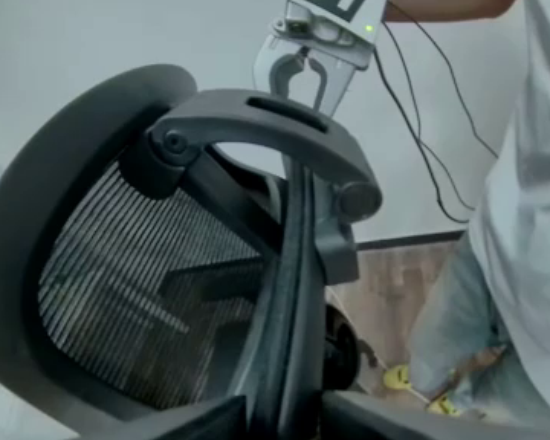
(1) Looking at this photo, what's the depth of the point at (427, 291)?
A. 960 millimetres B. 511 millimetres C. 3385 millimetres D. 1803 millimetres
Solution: A
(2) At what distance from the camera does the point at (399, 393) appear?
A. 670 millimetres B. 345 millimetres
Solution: A
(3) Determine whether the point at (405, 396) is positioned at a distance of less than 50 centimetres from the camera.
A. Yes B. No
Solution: B
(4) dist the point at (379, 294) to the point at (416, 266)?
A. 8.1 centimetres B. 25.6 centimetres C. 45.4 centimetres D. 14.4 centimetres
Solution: B
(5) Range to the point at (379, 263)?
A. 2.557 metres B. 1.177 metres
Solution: B
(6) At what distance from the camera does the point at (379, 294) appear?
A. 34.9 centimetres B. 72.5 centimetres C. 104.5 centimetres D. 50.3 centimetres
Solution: C
